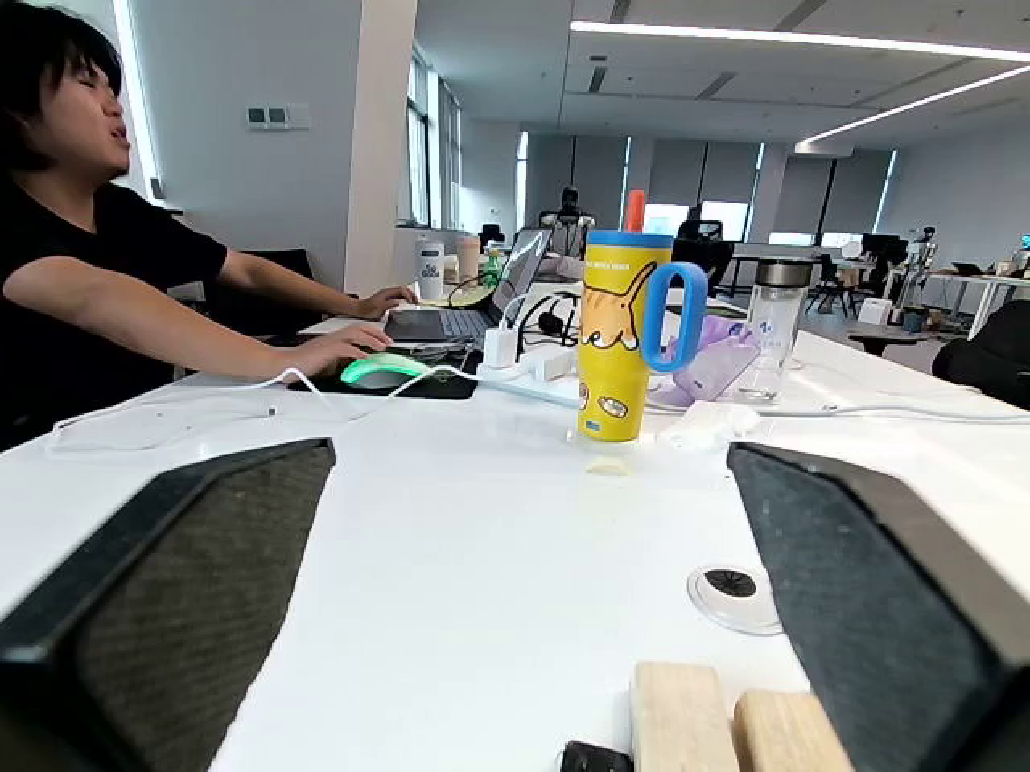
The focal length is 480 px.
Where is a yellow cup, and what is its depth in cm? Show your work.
Pixel: (628, 274)
Opposite edges: (633, 438), (649, 234)
Apparent size = √((649 − 633)² + (438 − 234)²) = 205 px
Actual size ≈ 20.1 cm
Depth = focal length × actual size / apparent size = 480 × 20.1 / 205 = 47.1 cm
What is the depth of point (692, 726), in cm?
18.5
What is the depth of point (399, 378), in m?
0.639
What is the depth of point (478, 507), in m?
0.370
